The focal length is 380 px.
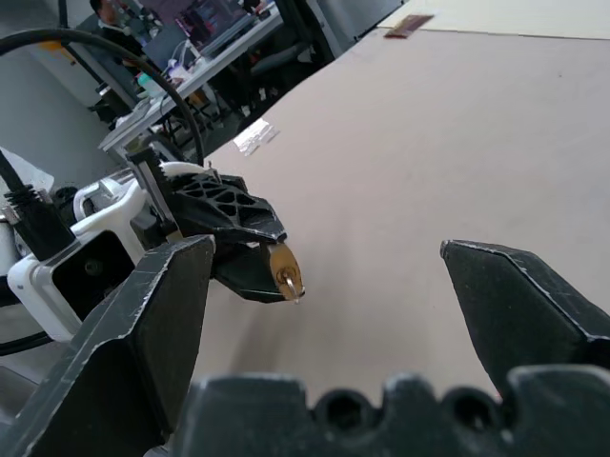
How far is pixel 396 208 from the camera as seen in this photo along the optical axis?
0.27 meters

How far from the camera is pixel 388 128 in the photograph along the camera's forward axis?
36.0 centimetres

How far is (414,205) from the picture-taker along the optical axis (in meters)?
0.26

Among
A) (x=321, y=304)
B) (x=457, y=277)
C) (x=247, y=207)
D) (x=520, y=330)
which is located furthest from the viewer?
(x=321, y=304)

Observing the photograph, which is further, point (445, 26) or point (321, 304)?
point (445, 26)

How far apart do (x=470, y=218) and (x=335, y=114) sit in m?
0.27

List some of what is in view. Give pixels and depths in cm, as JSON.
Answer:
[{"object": "padlock", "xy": [284, 271], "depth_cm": 14.5}]

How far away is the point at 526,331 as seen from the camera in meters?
0.07

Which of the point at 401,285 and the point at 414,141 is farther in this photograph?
the point at 414,141

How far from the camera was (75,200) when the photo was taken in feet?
0.78

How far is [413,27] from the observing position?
51.5 centimetres

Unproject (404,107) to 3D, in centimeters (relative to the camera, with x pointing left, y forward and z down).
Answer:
(-10.3, 37.1, -11.8)

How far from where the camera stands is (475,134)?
0.917ft

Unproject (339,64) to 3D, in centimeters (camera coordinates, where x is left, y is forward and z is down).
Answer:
(-6.1, 58.1, -25.1)

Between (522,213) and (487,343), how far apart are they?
0.15 metres

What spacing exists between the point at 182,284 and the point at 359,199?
9.40 inches

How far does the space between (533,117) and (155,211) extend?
9.93 inches

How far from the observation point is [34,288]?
155mm
